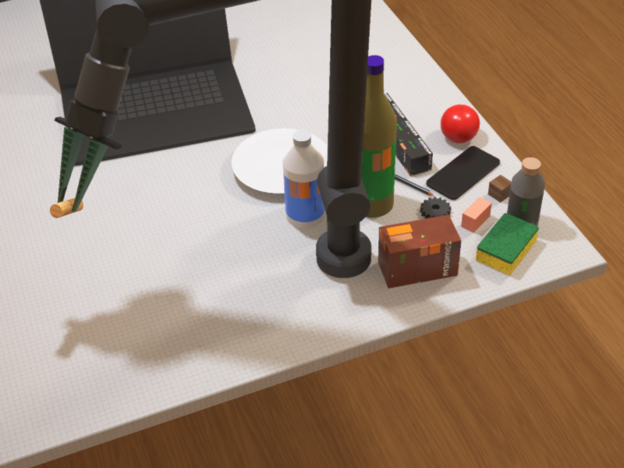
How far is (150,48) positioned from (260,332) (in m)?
0.733

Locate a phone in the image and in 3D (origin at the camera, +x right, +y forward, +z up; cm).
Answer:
[462,172], at (27.1, 182.5, 11.0)

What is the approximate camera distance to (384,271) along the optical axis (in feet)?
5.386

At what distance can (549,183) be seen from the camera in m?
2.760

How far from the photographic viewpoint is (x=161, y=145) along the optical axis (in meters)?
1.900

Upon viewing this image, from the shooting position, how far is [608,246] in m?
2.585

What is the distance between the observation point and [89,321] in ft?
5.278

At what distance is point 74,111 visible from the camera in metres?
1.436

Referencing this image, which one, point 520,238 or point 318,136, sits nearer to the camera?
point 520,238

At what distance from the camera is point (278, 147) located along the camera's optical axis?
6.218 feet

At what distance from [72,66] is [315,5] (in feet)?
1.853

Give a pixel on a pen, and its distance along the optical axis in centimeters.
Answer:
(413, 185), 180.6 centimeters

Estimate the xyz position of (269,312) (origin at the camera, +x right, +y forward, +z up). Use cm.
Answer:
(-6.8, 161.2, -12.4)

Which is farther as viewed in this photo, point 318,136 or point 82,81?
point 318,136

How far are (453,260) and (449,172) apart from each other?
25.1 centimetres

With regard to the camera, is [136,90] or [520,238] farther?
[136,90]

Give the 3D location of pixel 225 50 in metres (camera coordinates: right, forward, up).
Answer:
(-0.176, 2.073, 0.375)

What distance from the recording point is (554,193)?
273.3 cm

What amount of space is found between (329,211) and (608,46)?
1974 mm
